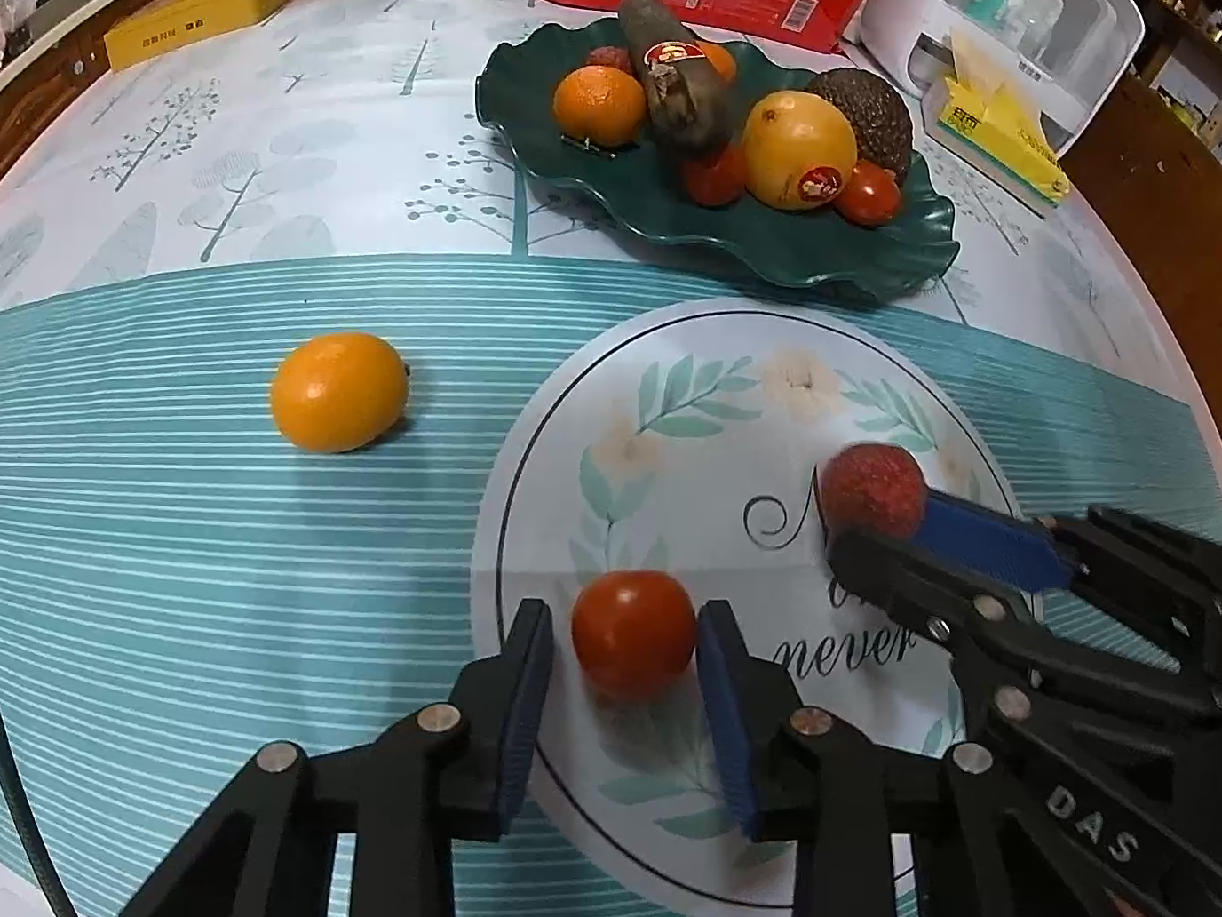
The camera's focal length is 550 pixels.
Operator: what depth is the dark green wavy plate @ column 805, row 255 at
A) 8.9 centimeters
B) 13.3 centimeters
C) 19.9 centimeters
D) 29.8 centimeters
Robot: C) 19.9 centimeters
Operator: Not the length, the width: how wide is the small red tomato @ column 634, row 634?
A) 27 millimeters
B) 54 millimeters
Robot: A) 27 millimeters
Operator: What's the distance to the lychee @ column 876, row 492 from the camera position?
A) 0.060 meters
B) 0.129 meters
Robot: B) 0.129 meters
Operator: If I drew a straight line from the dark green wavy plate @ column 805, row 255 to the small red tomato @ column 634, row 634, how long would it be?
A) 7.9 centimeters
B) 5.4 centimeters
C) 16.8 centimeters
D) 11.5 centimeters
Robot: C) 16.8 centimeters
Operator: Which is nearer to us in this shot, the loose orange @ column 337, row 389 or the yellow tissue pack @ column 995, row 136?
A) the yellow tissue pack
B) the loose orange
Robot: B) the loose orange
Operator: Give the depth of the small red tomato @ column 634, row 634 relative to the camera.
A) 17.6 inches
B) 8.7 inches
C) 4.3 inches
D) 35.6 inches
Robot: C) 4.3 inches
